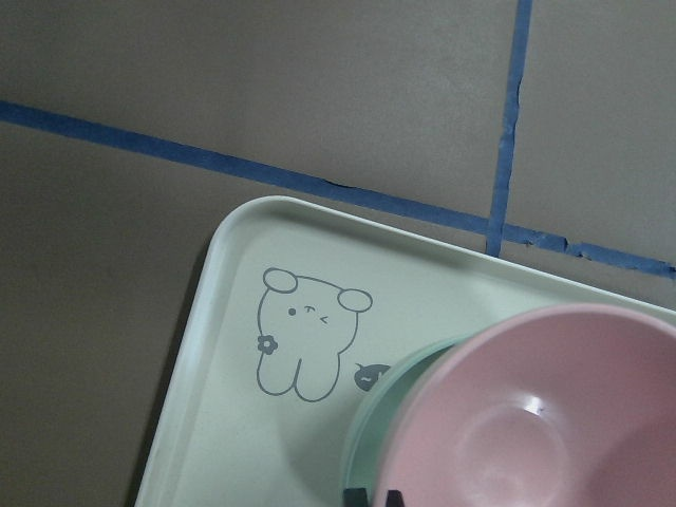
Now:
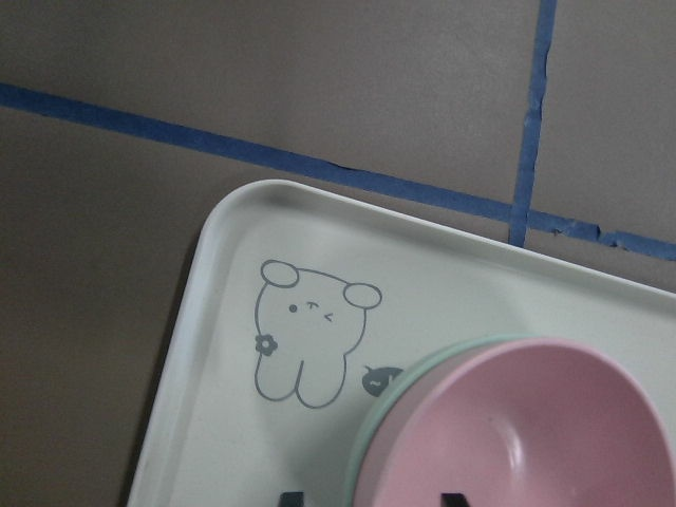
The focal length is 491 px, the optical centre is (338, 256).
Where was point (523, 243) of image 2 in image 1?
[498, 253]
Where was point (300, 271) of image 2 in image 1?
[299, 279]
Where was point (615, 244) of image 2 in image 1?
[580, 254]
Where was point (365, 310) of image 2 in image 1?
[358, 313]
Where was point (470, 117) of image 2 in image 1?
[451, 141]
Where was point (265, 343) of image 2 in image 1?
[266, 343]
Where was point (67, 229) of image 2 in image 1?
[87, 239]
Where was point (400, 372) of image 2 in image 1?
[389, 368]
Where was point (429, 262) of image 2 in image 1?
[414, 270]
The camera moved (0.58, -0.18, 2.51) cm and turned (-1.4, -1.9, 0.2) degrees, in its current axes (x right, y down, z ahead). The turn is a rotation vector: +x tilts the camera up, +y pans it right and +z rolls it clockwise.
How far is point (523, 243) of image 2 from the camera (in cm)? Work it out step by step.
In image 1: (498, 253)
Lens distortion: small
With the camera's turn undone = (498, 253) rotated by (1.4, 1.9, -0.2) degrees = (516, 240)
Shift in x = 516 - 523 = -7 px, too small to triangulate
Estimated depth ~ 25.6 cm
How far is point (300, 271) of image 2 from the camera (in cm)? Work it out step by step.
In image 1: (299, 279)
Lens distortion: small
With the camera's turn undone = (299, 279) rotated by (1.4, 1.9, -0.2) degrees = (315, 267)
Shift in x = 315 - 300 = 15 px
Pixels from centre = 315 - 338 = -23 px
Depth = (focal length * move right - pixels from centre * move ahead) / shift = (491 * 0.58 - (-23) * 2.51) / 15 = (284.78 - (-57.73)) / 15 = 342.51 / 15 = 22.8 cm
